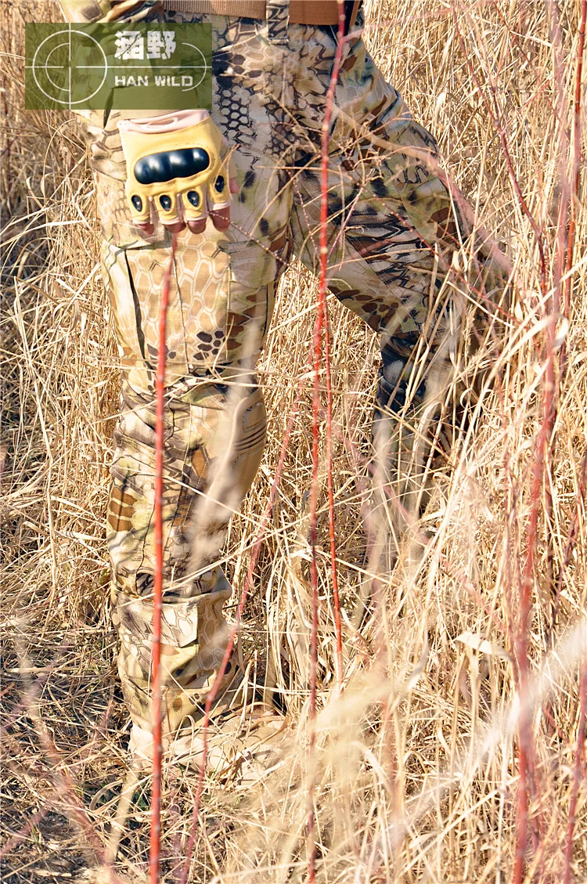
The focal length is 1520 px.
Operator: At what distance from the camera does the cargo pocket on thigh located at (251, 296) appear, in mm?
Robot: 2060
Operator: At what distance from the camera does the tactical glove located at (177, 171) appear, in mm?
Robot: 1879
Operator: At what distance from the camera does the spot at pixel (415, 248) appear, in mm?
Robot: 2247
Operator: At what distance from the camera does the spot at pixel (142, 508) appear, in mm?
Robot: 2186
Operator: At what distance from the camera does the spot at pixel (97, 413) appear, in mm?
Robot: 2717
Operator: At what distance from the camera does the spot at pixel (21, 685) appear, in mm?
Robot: 2544
